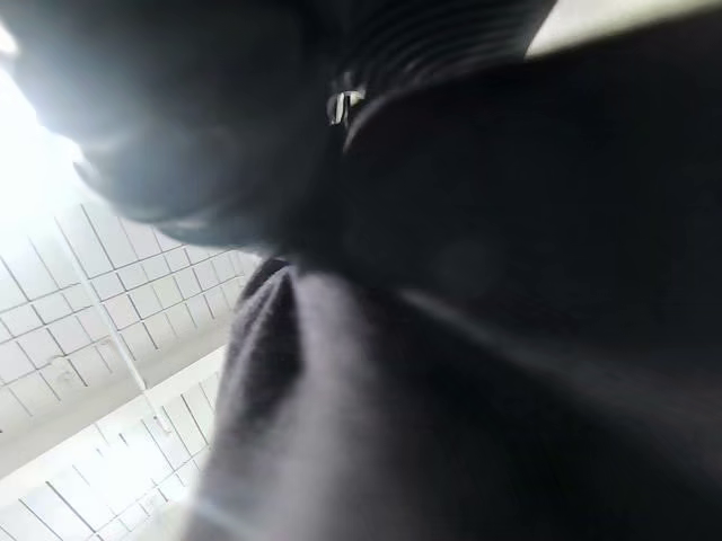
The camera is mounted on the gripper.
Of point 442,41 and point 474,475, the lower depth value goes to point 474,475.
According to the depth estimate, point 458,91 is 67 mm from the camera.
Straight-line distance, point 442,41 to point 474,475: 89 mm.
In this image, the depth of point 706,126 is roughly 70 mm.
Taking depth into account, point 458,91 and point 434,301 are 42 mm apart.
